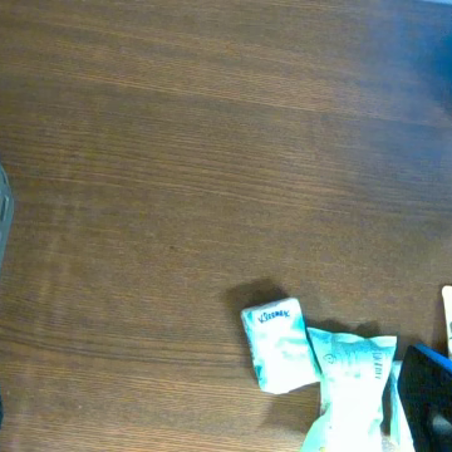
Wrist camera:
### In gripper-forward terms, how far away is the pale green wipes pack at (354, 358) from the tips?
0.196 m

### What's the left-right separation from the fingertips to the pale green wipes pack at (354, 358)?
Right by 0.133 m

